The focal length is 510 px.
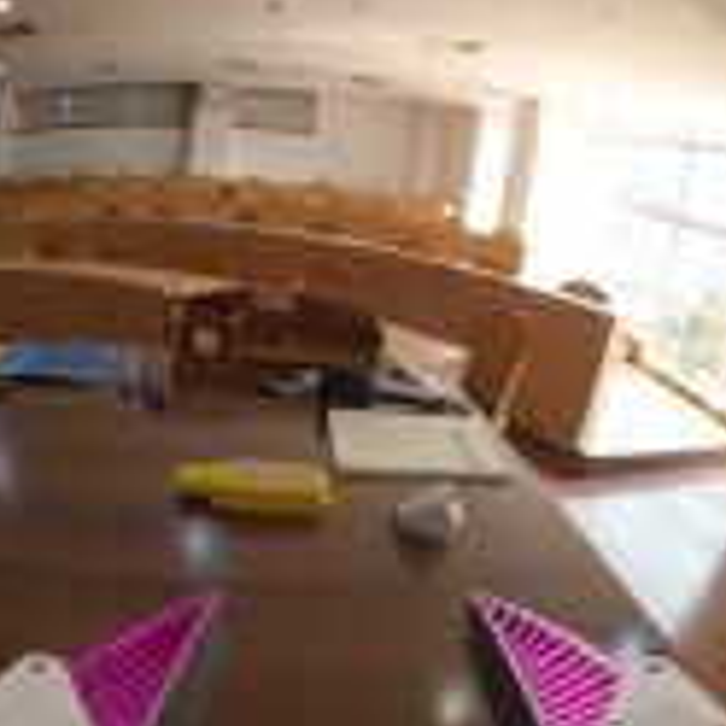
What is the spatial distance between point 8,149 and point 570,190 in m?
8.000

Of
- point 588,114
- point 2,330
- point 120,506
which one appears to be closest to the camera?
point 120,506

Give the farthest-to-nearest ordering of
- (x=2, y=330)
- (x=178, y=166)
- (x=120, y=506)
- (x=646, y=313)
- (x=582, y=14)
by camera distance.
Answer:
(x=178, y=166)
(x=646, y=313)
(x=2, y=330)
(x=582, y=14)
(x=120, y=506)

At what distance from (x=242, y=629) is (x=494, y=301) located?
2.614 metres

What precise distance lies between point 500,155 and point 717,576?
606.6 centimetres

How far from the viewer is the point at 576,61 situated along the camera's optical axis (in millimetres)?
3056

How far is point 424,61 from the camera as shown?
4205 mm

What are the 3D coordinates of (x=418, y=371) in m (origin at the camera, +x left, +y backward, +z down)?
(-0.114, -1.043, 0.017)

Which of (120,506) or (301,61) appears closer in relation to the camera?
(120,506)

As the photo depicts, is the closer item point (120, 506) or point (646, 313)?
point (120, 506)

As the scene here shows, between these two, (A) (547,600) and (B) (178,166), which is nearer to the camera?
(A) (547,600)

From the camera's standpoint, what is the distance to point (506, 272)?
3.505 metres

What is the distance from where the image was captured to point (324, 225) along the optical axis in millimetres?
4030

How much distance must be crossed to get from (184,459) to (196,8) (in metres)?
3.478

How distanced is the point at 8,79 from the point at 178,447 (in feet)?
20.819

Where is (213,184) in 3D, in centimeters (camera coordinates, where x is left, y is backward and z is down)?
(168.9, -547.3, -207.9)

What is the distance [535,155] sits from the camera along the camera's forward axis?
537.4 centimetres

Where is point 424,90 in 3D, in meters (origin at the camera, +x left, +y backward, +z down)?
(-0.789, -5.847, -3.490)

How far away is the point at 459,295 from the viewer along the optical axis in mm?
2893

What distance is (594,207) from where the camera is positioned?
5.450 metres

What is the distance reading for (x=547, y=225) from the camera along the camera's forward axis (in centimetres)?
569.5

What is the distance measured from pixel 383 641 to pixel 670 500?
2817 mm

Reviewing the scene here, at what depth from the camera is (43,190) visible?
5203 millimetres
